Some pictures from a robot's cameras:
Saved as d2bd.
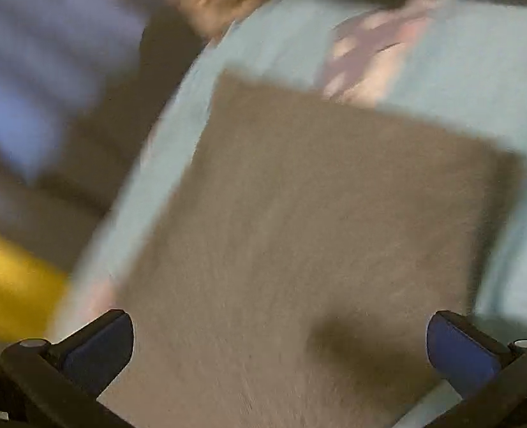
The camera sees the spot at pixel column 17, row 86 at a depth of 116.4 cm.
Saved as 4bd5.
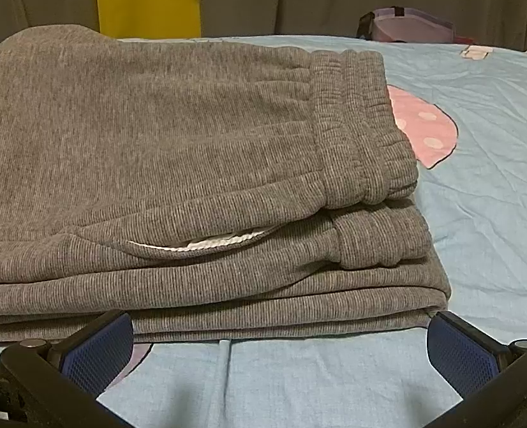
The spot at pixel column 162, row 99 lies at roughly 31.0 cm from the camera.
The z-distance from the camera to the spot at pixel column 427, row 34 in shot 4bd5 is 118.0 cm.
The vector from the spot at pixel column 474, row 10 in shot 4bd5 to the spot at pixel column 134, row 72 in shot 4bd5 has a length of 125.2 cm.
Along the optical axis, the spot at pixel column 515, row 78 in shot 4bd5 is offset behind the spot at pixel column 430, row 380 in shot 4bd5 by 28.9 cm.
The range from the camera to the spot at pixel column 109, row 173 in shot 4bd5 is 27.9 cm.
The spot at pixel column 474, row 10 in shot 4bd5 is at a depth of 121.7 cm.
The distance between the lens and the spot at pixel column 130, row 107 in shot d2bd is 132.8 cm.
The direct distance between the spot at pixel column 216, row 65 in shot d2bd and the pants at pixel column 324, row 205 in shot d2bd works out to 32.2 cm.
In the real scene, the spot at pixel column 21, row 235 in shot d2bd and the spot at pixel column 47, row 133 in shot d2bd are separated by 29.1 cm, point to point.
